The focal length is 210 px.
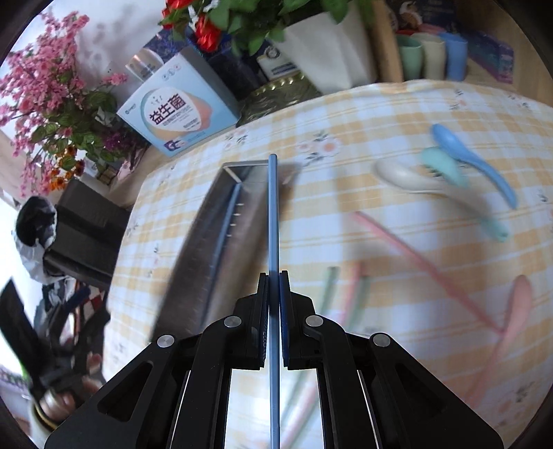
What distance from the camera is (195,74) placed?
34.8cm

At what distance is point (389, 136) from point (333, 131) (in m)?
0.09

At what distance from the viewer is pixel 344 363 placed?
55mm

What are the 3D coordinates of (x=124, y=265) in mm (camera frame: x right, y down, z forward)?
(-346, 84, 408)

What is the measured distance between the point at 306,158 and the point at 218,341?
0.27 metres

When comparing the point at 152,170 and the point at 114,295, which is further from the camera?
the point at 152,170

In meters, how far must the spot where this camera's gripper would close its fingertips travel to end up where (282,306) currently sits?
0.04

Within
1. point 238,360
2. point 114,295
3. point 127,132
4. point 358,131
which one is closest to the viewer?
point 238,360

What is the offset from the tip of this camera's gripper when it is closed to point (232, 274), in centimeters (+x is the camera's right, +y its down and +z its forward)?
(-4.3, 1.1, 8.7)

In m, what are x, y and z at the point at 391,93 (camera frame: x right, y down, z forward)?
(0.194, -0.224, 0.258)

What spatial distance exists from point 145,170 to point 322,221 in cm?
72.2

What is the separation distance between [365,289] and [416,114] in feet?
0.87

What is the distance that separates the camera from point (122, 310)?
34.7 centimetres

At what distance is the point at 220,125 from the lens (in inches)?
19.15

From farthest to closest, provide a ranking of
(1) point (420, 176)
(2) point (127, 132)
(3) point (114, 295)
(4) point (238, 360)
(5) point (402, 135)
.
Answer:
(2) point (127, 132), (3) point (114, 295), (5) point (402, 135), (1) point (420, 176), (4) point (238, 360)

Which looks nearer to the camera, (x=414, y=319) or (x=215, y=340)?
(x=215, y=340)

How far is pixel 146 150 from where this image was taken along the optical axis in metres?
0.79

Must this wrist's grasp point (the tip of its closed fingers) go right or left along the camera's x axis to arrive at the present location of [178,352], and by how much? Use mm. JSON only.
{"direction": "left", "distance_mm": 35}

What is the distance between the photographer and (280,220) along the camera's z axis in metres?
0.26

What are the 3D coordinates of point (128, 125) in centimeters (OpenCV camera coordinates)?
(-60.7, -43.4, 66.5)

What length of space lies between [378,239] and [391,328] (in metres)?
0.09

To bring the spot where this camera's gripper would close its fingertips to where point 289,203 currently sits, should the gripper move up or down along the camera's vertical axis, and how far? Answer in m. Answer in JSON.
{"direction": "up", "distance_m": 0.068}

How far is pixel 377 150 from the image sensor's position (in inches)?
9.40

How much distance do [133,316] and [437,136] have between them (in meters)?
0.57

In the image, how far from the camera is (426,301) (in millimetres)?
149

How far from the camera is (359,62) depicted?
249 mm

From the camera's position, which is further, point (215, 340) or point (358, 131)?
point (358, 131)
